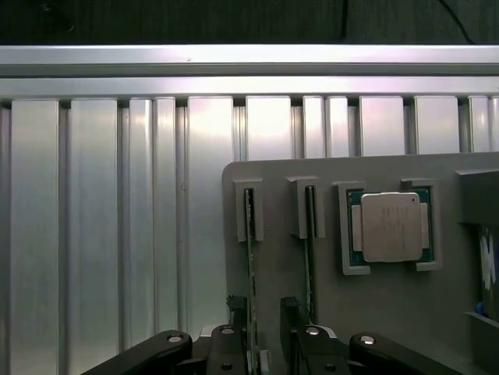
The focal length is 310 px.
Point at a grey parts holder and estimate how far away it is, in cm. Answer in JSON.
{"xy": [415, 308], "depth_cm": 20.2}
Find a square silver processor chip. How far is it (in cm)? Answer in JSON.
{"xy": [391, 214], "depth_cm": 19.0}
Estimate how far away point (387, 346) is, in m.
0.10
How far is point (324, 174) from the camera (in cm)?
20.4
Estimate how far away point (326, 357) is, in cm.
9.1
